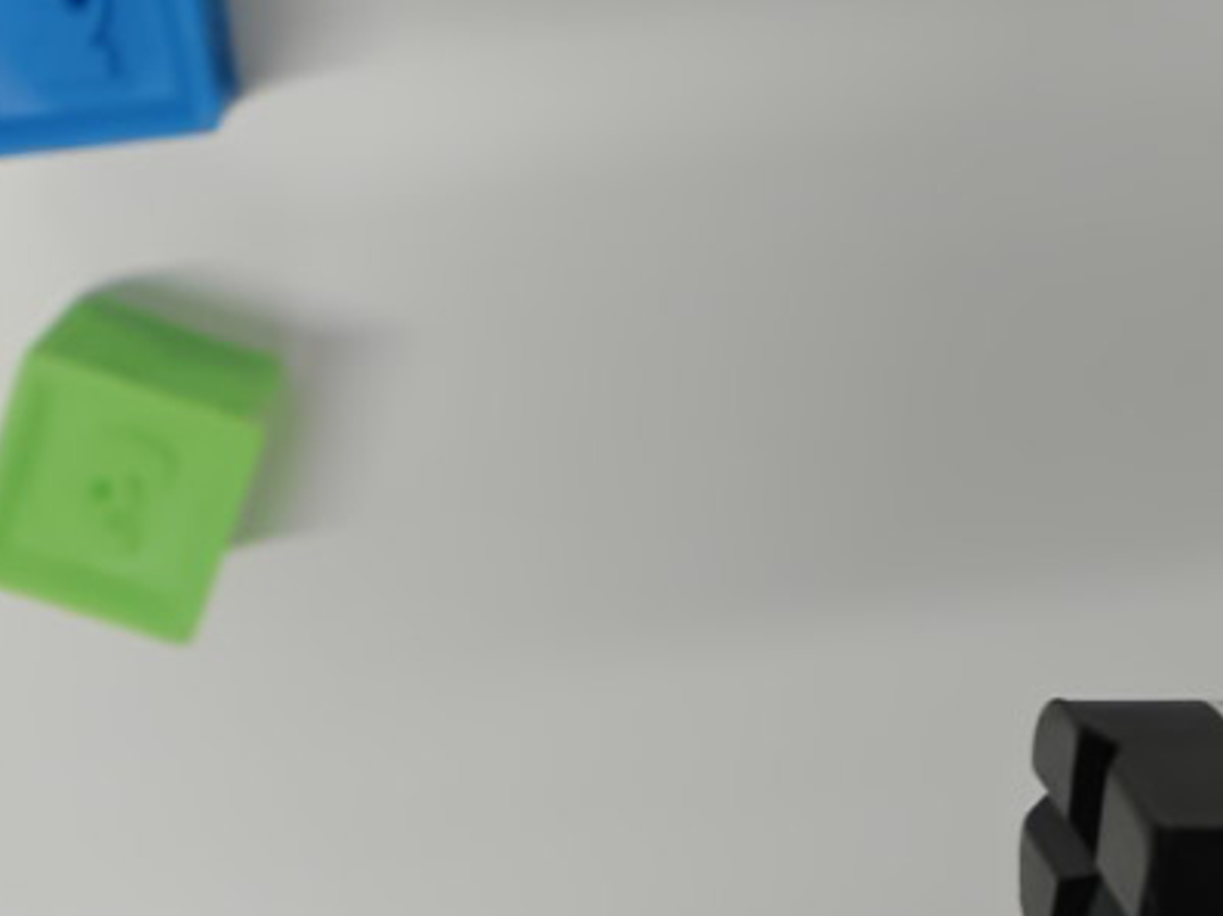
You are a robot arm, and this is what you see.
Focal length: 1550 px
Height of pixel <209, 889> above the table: 0.00 m
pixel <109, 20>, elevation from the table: 0.05 m
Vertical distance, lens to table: 0.37 m
